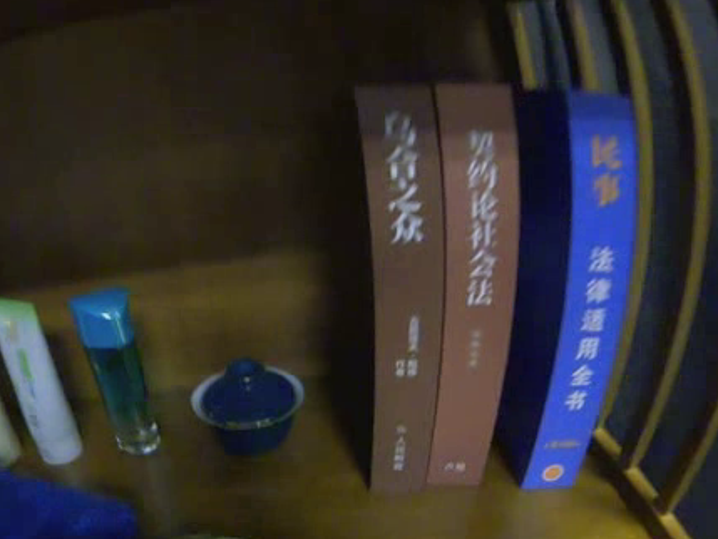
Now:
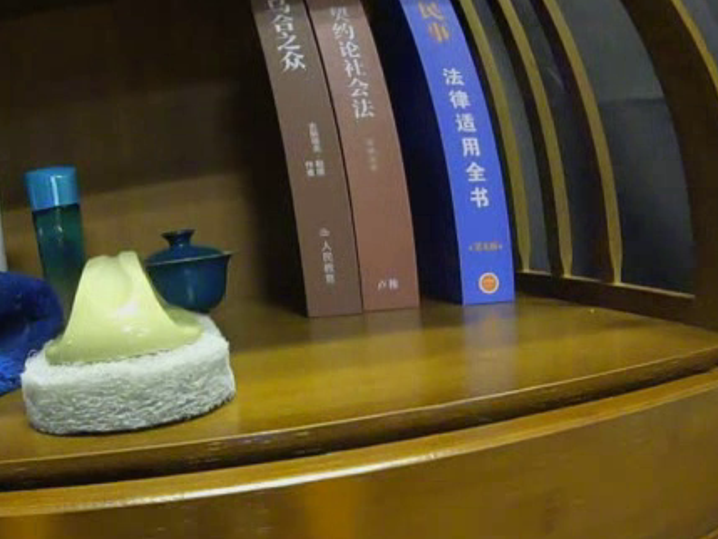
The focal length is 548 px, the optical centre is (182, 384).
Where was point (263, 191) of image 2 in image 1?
[343, 284]
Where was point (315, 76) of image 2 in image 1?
[431, 250]
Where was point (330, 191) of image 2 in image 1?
[417, 390]
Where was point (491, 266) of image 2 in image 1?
[561, 460]
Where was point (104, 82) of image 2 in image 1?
[150, 131]
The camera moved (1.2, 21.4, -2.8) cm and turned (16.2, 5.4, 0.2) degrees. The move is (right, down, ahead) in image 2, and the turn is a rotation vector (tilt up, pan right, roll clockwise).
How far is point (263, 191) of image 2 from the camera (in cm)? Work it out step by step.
Match in image 1: (343, 284)
Lens distortion: too large to triangulate
Depth: about 45.5 cm
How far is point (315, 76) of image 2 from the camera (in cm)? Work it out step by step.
Match in image 1: (431, 250)
Lens distortion: too large to triangulate
Depth: about 28.1 cm
